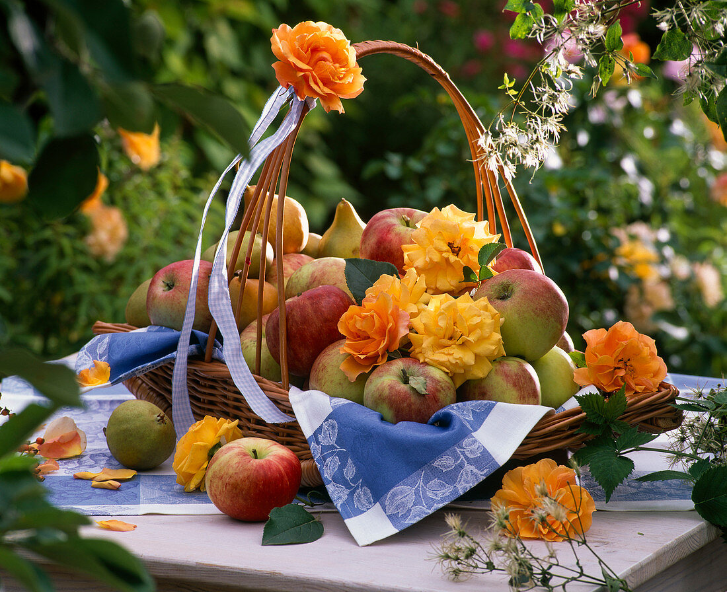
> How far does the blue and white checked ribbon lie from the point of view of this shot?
33.5 inches
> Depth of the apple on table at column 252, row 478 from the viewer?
29.1 inches
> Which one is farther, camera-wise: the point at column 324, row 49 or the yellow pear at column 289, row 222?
the yellow pear at column 289, row 222
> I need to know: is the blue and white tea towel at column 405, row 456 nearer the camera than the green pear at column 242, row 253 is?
yes
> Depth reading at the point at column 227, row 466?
29.4 inches
